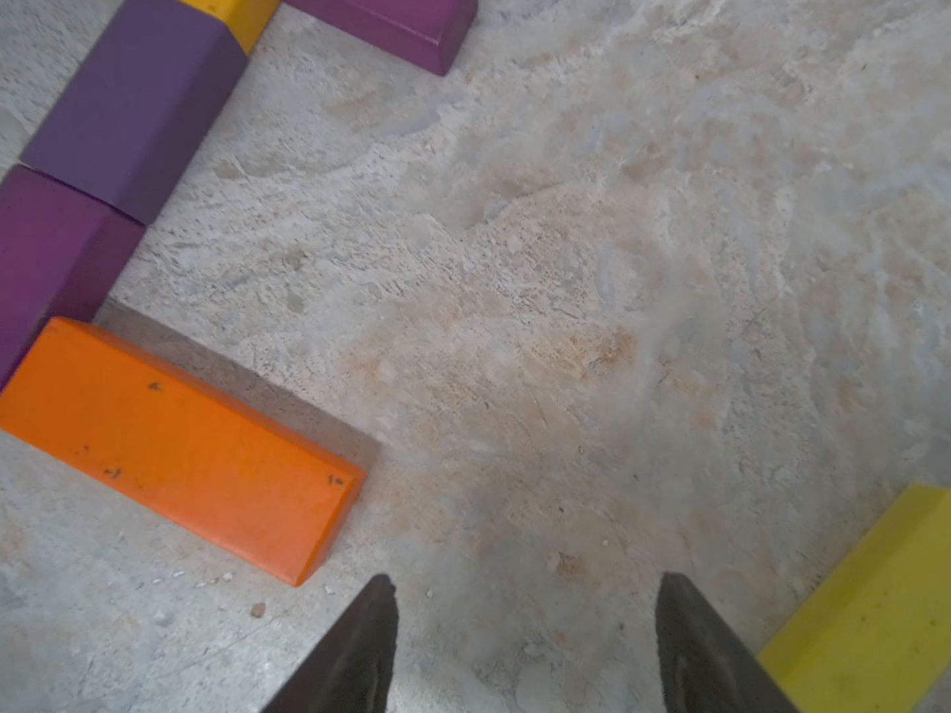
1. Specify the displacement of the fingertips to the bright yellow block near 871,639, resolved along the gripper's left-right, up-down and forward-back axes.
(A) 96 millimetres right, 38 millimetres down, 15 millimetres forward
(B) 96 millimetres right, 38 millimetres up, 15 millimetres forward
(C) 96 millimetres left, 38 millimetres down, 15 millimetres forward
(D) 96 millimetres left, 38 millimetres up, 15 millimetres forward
A
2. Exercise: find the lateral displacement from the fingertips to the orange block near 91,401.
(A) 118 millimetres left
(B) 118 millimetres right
A
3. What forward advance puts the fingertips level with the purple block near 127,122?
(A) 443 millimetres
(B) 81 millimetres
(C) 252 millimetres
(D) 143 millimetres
B
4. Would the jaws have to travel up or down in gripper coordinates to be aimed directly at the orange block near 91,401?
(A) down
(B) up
B
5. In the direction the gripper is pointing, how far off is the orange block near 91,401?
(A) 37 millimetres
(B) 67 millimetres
A
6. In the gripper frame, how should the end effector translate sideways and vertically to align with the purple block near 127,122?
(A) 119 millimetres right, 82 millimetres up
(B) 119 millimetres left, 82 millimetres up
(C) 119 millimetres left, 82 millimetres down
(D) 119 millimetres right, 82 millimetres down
B
